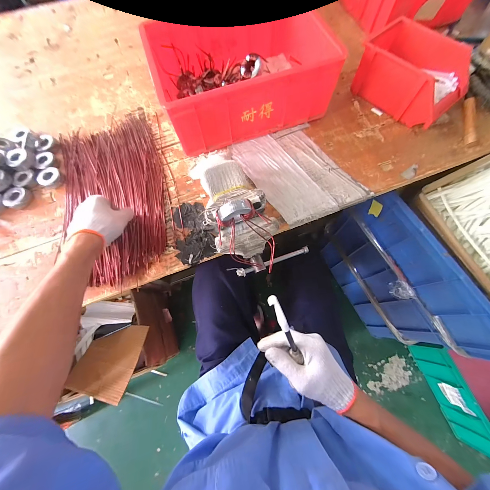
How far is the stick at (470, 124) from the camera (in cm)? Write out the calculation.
Opposite edges: (468, 97), (470, 144)
Physical size ≈ 11.7 cm
Apparent size = √((470 − 468)² + (144 − 97)²) = 47 px
Focal length ≈ 210 px
Distance = focal length × physical size ÷ apparent size = 210 × 11.7 ÷ 47 = 52.3 cm
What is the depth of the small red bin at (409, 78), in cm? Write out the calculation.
Opposite edges: (365, 46), (466, 92)
Physical size ≈ 28.6 cm
Apparent size = √((466 − 365)² + (92 − 46)²) = 111 px
Distance = focal length × physical size ÷ apparent size = 210 × 28.6 ÷ 111 = 54.1 cm
